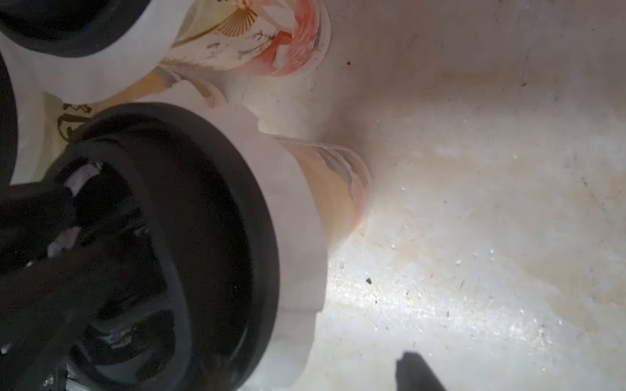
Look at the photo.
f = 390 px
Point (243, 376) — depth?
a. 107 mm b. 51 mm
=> a
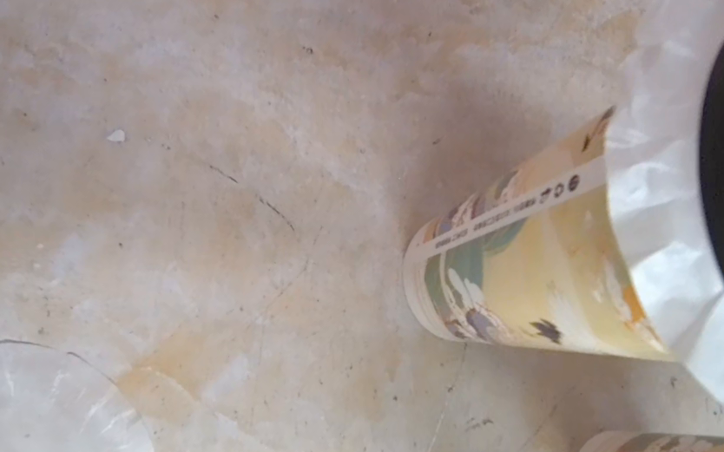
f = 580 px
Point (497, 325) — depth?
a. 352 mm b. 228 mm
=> b
